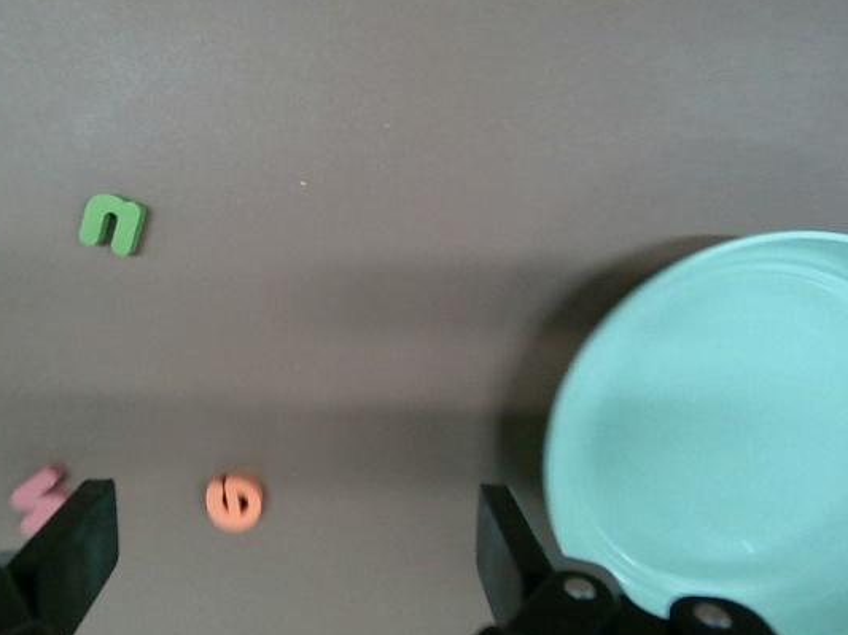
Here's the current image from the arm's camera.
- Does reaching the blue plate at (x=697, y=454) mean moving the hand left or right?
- For the blue plate at (x=697, y=454), it's right.
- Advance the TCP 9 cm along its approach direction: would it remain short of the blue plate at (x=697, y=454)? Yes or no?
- yes
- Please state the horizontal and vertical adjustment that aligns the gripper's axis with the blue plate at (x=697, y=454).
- You'd move 17.8 cm right and 3.9 cm down.
